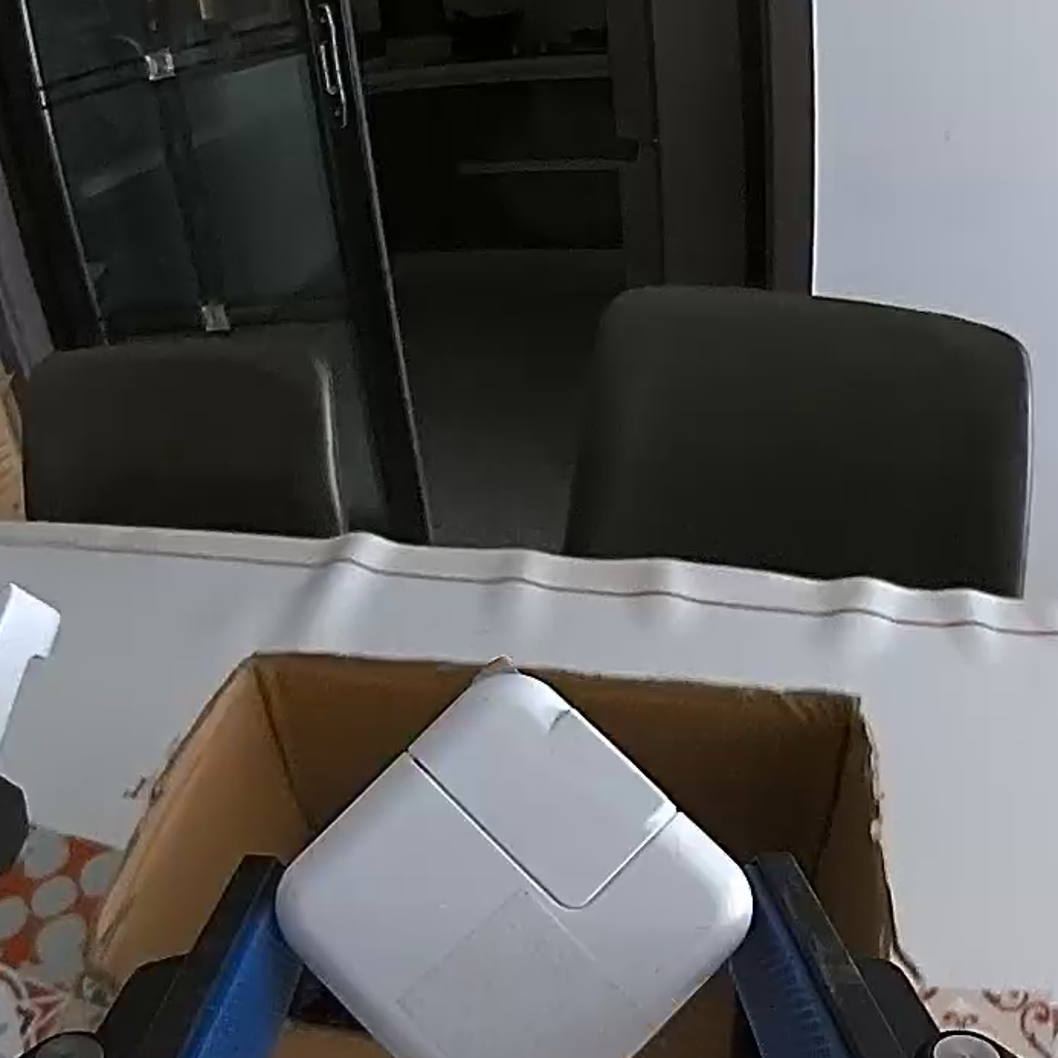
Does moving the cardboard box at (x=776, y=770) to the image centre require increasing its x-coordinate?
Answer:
no
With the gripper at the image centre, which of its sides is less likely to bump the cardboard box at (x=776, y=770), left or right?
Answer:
left
